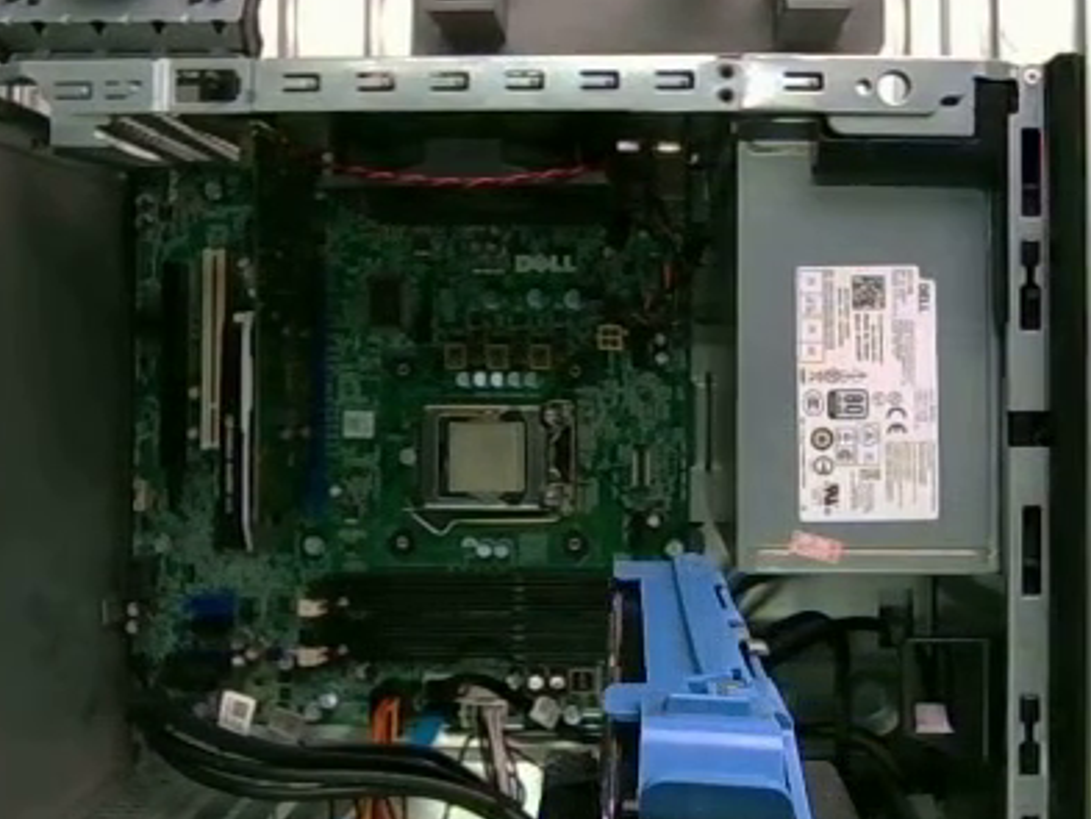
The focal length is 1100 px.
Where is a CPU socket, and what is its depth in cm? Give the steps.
Pixel: (489, 459)
Edge pixels: (420, 459), (573, 459)
Span in the image = 573 - 420 = 153 px
Physical span ≈ 6.5 cm
Depth = focal length × physical span / span in the image = 1100 × 6.5 / 153 = 46.7 cm
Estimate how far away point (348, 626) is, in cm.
46.9
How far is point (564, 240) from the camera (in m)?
0.476
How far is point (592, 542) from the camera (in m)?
0.473
